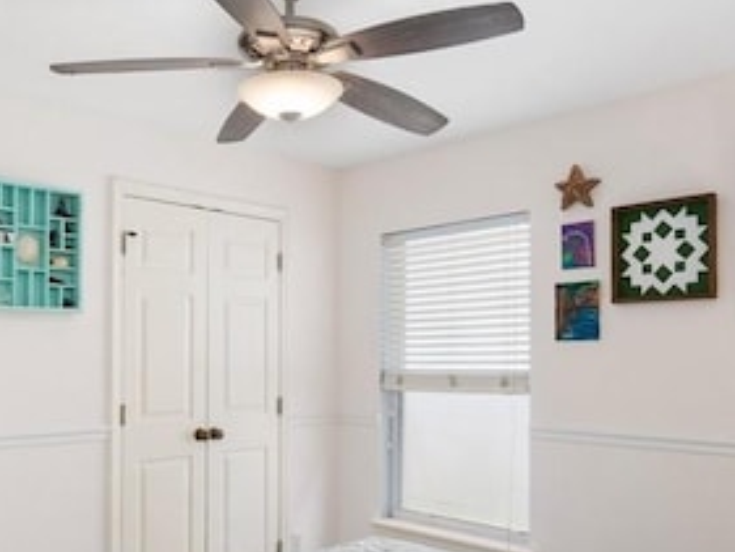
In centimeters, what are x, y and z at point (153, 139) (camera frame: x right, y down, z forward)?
(-106, -64, 371)

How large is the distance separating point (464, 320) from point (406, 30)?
7.10 ft

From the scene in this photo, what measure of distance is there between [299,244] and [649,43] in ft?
6.97

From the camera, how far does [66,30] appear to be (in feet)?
8.74

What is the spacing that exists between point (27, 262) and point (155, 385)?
0.85m

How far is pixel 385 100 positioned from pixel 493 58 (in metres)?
0.73

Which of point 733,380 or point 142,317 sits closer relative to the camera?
point 733,380

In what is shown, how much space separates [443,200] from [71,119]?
1875 mm

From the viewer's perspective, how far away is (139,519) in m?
3.44

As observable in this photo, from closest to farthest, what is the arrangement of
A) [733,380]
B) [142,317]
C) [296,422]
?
[733,380], [142,317], [296,422]

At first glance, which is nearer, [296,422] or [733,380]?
[733,380]

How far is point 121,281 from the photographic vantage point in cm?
350

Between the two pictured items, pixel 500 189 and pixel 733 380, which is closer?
pixel 733 380

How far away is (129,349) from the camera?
3.51 meters

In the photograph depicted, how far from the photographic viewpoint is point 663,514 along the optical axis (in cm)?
310

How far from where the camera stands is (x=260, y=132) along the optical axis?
12.8 feet

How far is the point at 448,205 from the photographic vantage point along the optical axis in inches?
159

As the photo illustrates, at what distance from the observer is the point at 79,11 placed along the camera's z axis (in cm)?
253

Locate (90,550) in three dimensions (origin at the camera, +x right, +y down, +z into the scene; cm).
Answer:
(-129, 128, 324)

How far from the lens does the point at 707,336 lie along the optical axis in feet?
10.2

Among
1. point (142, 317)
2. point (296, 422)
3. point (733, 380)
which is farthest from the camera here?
point (296, 422)

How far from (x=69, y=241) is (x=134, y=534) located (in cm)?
142

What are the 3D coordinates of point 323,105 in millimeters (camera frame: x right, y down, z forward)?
(-141, -489, 2301)
